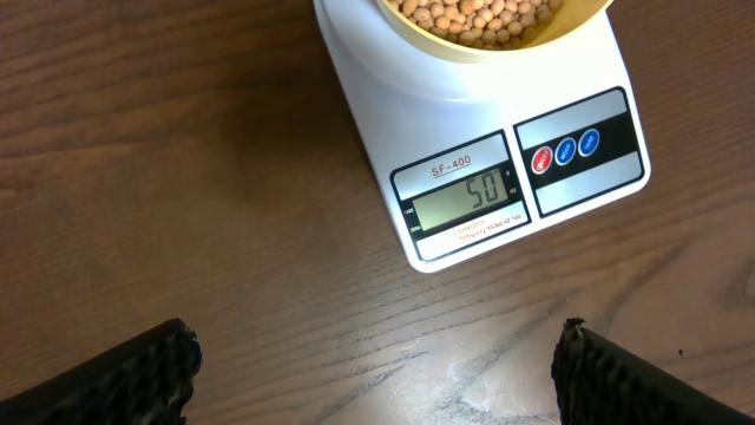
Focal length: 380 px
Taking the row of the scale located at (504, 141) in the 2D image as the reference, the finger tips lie below it.
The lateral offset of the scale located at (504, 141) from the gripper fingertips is 68 millimeters right.
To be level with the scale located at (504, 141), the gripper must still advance 135 millimeters.
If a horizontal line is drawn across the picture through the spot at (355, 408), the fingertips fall above it.
